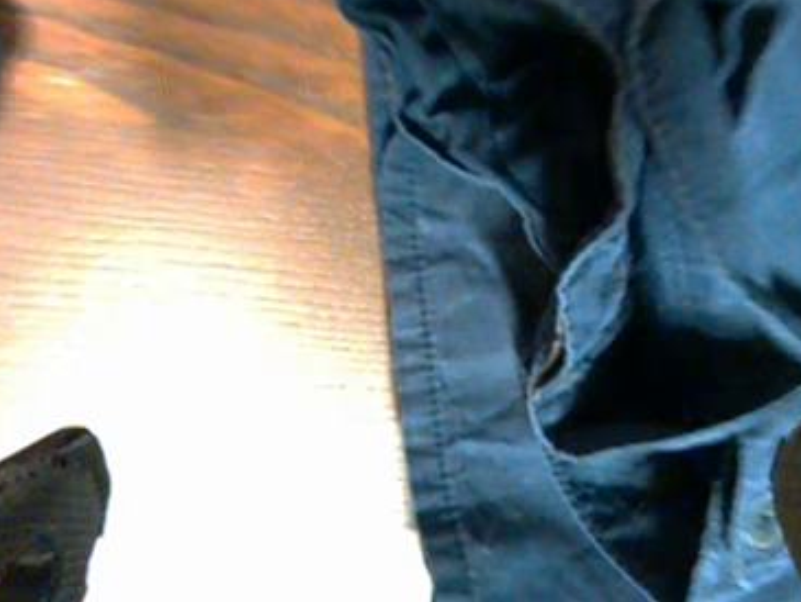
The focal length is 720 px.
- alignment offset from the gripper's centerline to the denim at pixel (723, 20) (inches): right by 3.6, up by 1.0
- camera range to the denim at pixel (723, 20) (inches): 9.2
